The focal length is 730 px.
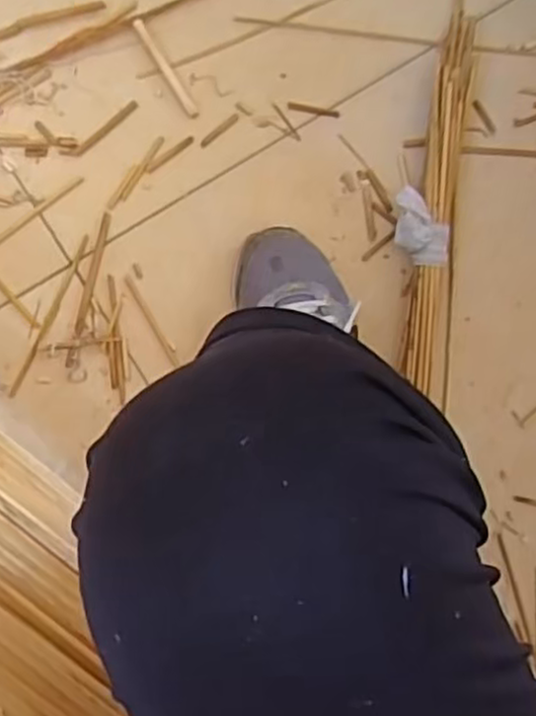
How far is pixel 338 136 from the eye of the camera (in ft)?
2.116

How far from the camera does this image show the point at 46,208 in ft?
2.045

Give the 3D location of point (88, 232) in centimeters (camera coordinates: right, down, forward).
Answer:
(-15.2, -10.6, 62.8)

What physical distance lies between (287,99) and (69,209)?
0.209 meters

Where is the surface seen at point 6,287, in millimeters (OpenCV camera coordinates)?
(-221, -59, 623)

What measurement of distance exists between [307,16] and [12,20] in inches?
9.64

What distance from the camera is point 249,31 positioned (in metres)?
0.634

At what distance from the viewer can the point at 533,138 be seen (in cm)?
65.5

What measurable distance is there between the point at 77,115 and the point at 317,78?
0.675ft

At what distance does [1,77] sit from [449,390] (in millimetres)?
467

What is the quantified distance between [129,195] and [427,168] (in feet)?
0.835

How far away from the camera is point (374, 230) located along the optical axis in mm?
648

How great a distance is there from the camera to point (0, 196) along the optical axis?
0.621m

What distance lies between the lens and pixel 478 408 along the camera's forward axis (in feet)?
2.183

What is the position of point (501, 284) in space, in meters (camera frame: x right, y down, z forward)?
(0.210, -0.065, 0.661)

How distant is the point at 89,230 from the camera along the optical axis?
2.061ft

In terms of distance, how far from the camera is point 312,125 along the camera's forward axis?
2.110 ft

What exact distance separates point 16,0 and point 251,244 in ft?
0.907
